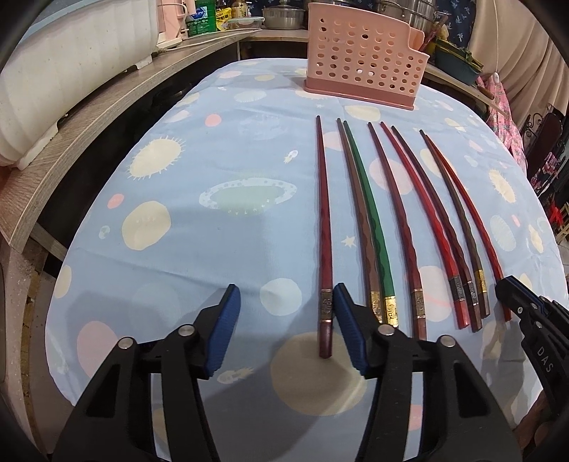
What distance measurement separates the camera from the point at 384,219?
0.508 feet

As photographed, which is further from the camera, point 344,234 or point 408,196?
point 408,196

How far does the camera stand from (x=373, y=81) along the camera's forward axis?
247mm

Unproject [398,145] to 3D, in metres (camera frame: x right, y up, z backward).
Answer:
(0.125, 0.094, -0.205)

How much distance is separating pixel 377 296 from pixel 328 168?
11.4 cm

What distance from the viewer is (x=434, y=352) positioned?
59 mm

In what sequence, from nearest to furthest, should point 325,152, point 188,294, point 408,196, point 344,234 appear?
point 188,294 → point 344,234 → point 408,196 → point 325,152

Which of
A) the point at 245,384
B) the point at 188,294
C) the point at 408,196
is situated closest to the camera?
the point at 245,384

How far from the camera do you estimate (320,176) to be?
0.18 meters

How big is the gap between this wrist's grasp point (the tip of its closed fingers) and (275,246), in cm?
2.8

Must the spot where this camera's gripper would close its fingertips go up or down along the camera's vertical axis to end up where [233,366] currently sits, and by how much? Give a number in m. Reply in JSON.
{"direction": "down", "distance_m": 0.040}

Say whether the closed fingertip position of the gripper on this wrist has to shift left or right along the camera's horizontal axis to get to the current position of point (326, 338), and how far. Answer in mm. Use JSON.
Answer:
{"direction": "right", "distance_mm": 23}

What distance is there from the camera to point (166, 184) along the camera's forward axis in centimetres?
17.1

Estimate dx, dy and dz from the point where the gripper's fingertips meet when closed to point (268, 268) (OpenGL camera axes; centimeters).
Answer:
(-1.0, 1.1, -0.3)

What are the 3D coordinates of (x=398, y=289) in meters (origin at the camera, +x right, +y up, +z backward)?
(0.074, -0.038, -0.126)

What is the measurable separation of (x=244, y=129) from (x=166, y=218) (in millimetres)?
126

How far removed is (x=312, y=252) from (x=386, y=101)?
287 mm

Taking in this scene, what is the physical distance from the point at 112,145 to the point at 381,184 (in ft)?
2.19

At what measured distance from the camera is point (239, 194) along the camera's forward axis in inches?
6.49

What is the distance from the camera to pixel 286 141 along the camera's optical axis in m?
0.20

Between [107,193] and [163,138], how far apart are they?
9.2 centimetres

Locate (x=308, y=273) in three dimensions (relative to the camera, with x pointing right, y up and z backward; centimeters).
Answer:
(1.4, -2.6, -13.3)

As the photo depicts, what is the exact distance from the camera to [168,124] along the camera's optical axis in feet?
0.75

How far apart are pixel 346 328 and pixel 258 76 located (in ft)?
1.31

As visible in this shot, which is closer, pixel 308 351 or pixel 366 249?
pixel 308 351

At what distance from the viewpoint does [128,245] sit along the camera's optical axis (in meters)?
0.14

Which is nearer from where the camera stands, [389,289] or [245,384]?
[245,384]
